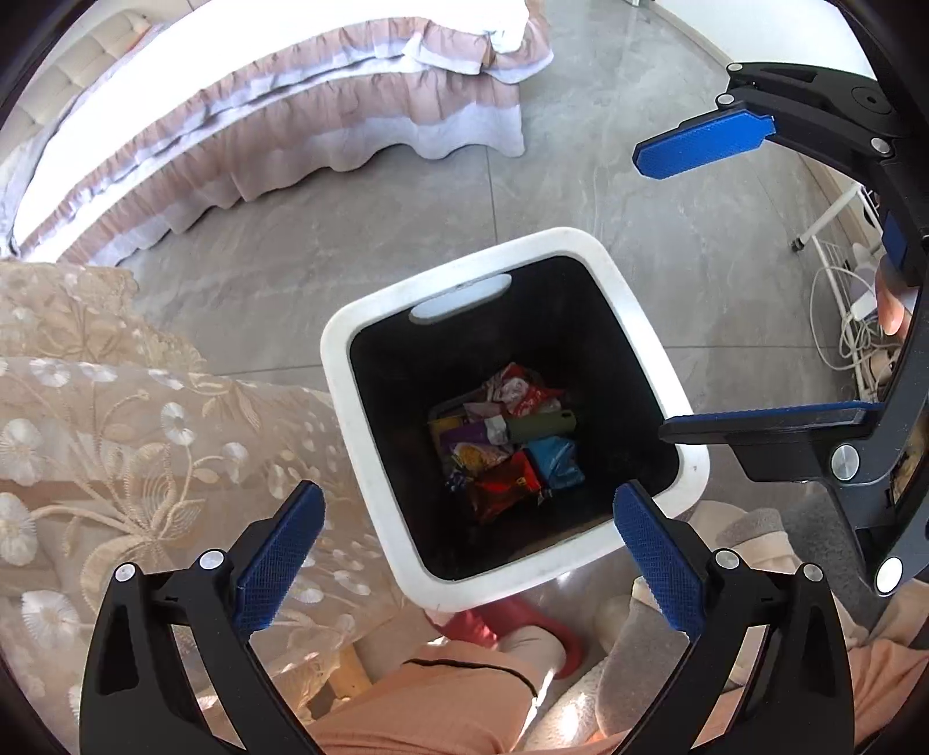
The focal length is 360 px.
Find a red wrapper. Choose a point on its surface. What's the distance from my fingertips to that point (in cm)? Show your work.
Where the fingertips would meet: at (465, 482), depth ≈ 13.1 cm
Red wrapper: at (508, 483), depth ≈ 39.0 cm
Ahead = object depth − fingertip depth = 39.0 − 13.1 = 25.9 cm
Right of the fingertips ≈ 4.8 cm
Down from the fingertips ≈ 7.1 cm
Total distance = √(ahead² + right² + down²) = √(25.9² + 4.8² + 7.1²) = 27.3 cm
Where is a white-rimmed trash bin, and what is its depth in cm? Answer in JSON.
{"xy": [546, 302], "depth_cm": 30.5}
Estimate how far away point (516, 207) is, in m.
0.570
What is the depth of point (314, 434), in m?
0.281
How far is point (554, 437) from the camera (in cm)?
41.3
